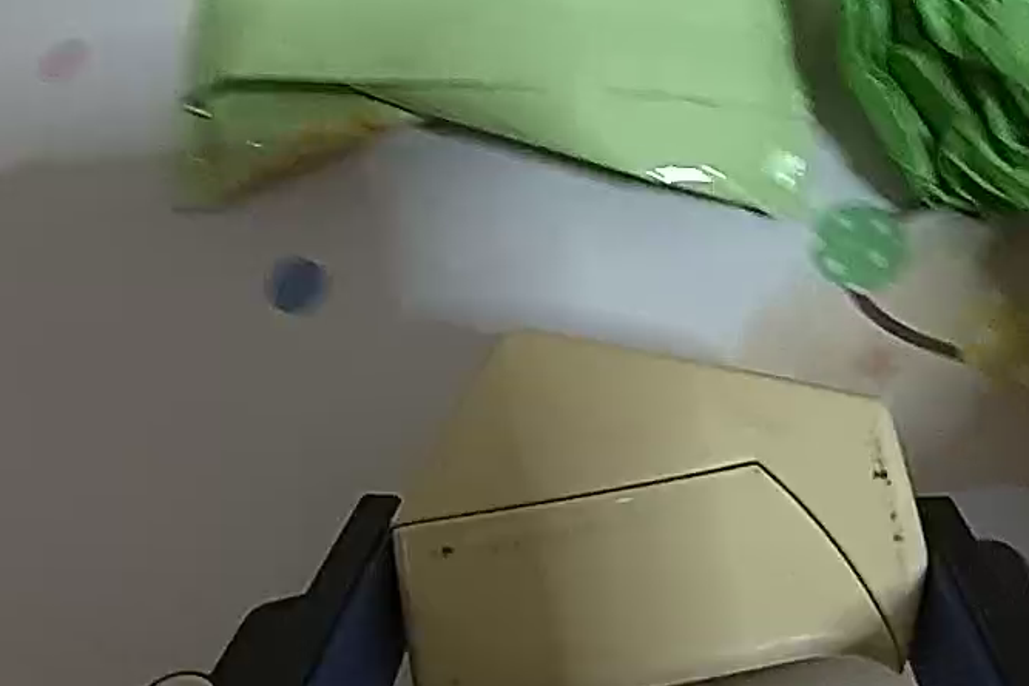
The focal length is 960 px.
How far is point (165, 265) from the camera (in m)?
0.165
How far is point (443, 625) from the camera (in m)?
0.097
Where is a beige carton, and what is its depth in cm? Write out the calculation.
Position in the image: (648, 561)
Edge pixels: (395, 537), (908, 477)
Apparent size = √((908 − 395)² + (537 − 477)²) = 516 px
Actual size ≈ 5.9 cm
Depth = focal length × actual size ÷ apparent size = 960 × 5.9 ÷ 516 = 11.0 cm
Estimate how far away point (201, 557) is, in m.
0.143
